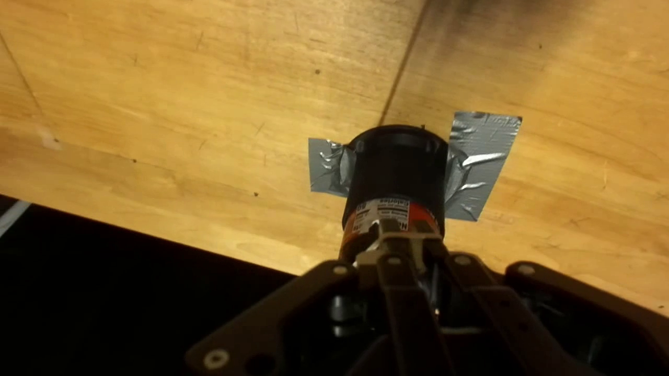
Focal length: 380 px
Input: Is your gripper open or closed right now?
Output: Partly closed, around an object
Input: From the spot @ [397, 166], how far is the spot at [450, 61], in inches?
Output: 3.3 inches.
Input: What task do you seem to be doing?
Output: I seem to be grasping a dark cylindrical object with an orange label, either to pick it up or to put it in place.
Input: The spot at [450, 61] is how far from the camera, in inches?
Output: 10.4 inches.
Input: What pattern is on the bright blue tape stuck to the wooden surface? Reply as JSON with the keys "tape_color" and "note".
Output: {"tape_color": "silver-grey", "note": "The tape on the wooden surface is not bright blue; it is plain, shiny silver-grey tape with wrinkles."}
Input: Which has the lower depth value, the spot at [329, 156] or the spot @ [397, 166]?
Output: The spot @ [397, 166].
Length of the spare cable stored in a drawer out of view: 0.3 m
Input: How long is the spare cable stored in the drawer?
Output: The spare cable in the drawer is 0.3 m long.
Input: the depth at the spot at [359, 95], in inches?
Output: 11.8 inches.
